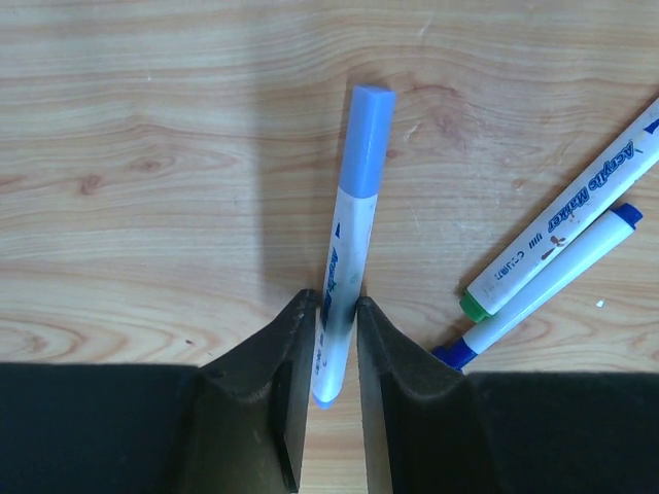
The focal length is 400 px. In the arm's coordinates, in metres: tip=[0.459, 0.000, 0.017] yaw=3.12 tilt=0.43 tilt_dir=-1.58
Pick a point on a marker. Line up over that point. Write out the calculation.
Marker: at (349, 247)
Going straight down, the gripper lands at: (333, 300)
Offset right in the image ~ 0.004 m
Offset up in the image ~ 0.026 m
Image right, in the arm's axes = (cos(yaw), sin(yaw)) = (cos(3.12), sin(3.12)) = (-1.000, 0.022)
Image up, in the arm's axes = (-sin(yaw), cos(yaw)) = (-0.022, -1.000)
Move = offset right * image right + offset up * image up = 0.004 * (-1.000, 0.022) + 0.026 * (-0.022, -1.000) = (-0.005, -0.026) m
Goal = tip + move = (0.459, 0.000) + (-0.005, -0.026) = (0.454, -0.026) m
Length of the move = sqrt((-0.005)**2 + (-0.026)**2) = 0.026 m
Lined up before moving (within 0.02 m)? 0.026 >= 0.02, so no
